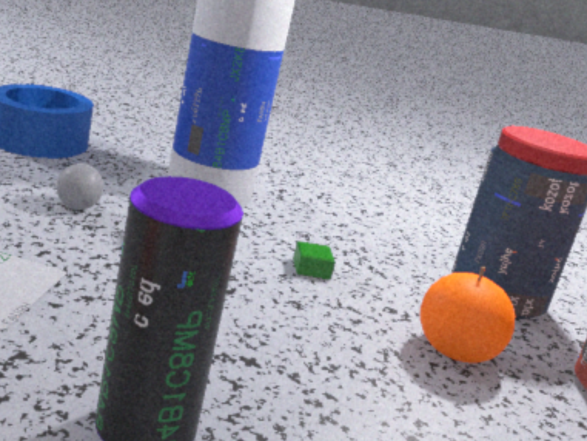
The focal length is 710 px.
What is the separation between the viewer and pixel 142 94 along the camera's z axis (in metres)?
1.005

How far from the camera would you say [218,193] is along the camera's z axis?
1.094 feet

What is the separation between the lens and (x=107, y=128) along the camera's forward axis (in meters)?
0.823

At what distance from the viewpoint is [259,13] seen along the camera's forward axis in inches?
23.81

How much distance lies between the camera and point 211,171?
65.7 cm

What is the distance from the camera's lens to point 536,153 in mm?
551

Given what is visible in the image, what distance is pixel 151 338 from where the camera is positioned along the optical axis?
0.322 m

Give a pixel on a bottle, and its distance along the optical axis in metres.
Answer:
[238,39], 0.610 metres

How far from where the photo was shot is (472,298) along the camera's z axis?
0.489 m

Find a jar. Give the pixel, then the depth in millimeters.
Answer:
[527,215], 563 millimeters
